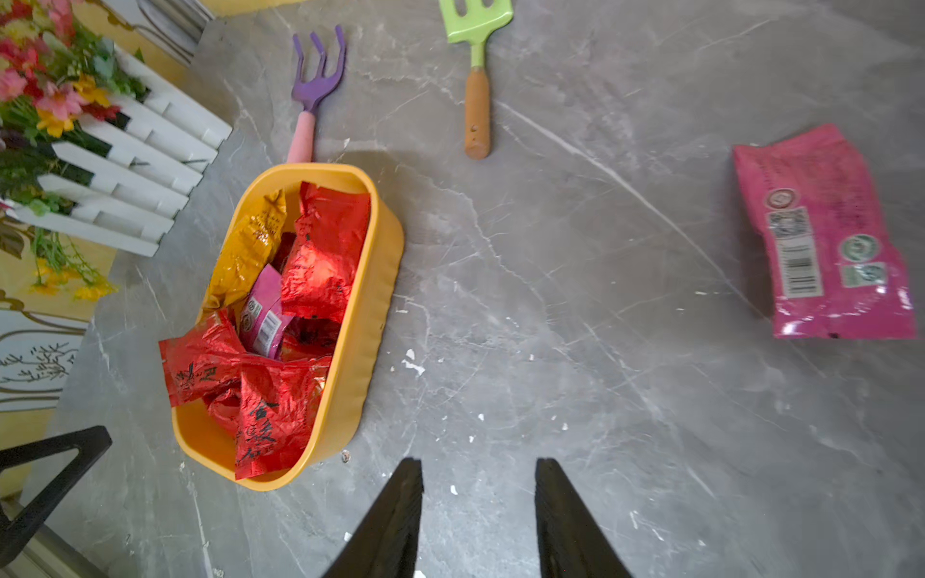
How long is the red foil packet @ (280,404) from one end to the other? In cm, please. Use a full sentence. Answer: The estimate for the length of the red foil packet @ (280,404) is 7.8 cm.
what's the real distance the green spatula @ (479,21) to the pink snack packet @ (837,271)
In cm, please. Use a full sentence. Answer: A string stretched from the green spatula @ (479,21) to the pink snack packet @ (837,271) would measure 35.9 cm.
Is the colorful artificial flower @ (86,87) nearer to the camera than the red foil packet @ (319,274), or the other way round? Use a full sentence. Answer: The nearer to the camera, of the red foil packet @ (319,274) and the colorful artificial flower @ (86,87), is the red foil packet.
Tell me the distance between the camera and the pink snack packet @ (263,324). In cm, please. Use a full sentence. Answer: The camera sees the pink snack packet @ (263,324) at a depth of 26.4 cm.
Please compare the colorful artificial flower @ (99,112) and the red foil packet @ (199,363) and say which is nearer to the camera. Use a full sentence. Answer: Between the colorful artificial flower @ (99,112) and the red foil packet @ (199,363), the one more in the foreground is the red foil packet.
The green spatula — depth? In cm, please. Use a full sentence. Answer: The depth of the green spatula is 34.1 cm.
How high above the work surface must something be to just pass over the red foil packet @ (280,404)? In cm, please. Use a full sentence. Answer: Measured up from the work surface, the highest point of the red foil packet @ (280,404) is at 9.8 cm.
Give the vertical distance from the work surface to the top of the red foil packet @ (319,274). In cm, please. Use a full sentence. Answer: Measured up from the work surface, the highest point of the red foil packet @ (319,274) is at 9.3 cm.
